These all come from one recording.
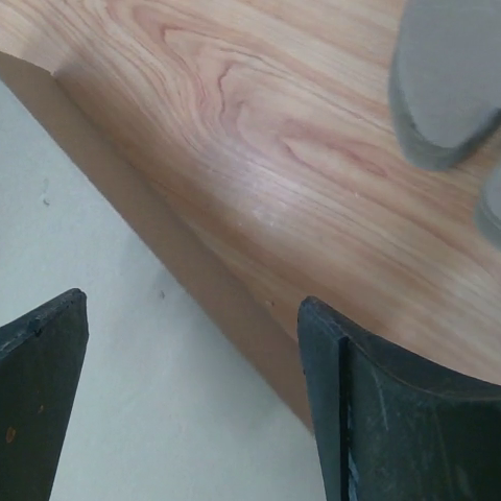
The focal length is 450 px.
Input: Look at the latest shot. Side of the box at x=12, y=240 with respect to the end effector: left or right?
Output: Left, as far as I can tell.
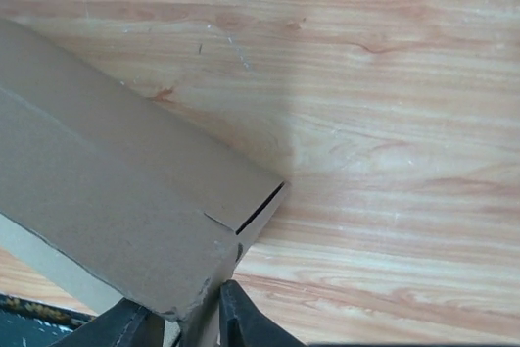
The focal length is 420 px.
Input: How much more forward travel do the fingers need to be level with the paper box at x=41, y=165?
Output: About 4.1 cm, forward only.
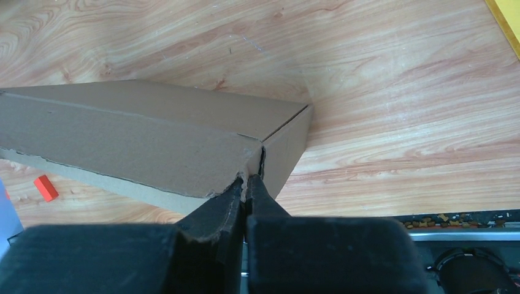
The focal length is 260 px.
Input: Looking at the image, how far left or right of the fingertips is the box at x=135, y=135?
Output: From here, 7.6 cm left.
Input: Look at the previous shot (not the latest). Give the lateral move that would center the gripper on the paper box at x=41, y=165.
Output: Should be 5.8 cm left.
